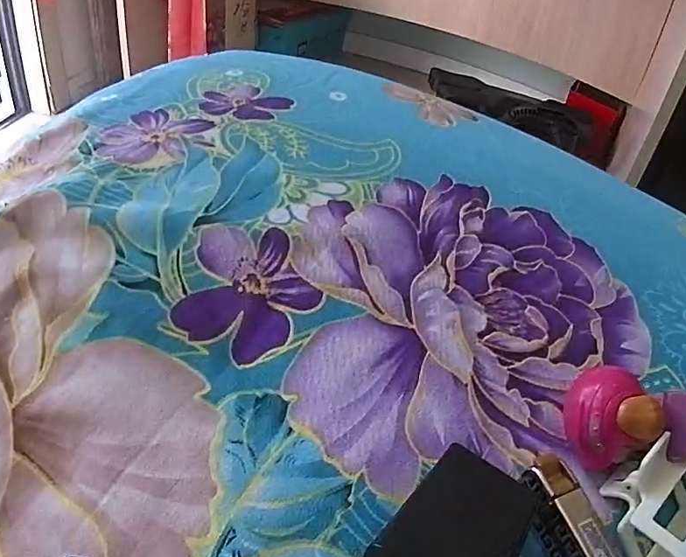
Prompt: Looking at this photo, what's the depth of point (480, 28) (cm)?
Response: Roughly 129.1 cm

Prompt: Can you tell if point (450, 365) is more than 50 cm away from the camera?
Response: No

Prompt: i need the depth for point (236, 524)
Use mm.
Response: Roughly 162 mm

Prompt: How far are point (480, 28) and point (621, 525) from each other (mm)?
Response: Roughly 1382 mm

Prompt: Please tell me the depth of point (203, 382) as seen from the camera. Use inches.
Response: Roughly 8.1 in

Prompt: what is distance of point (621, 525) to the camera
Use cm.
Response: Roughly 16.9 cm

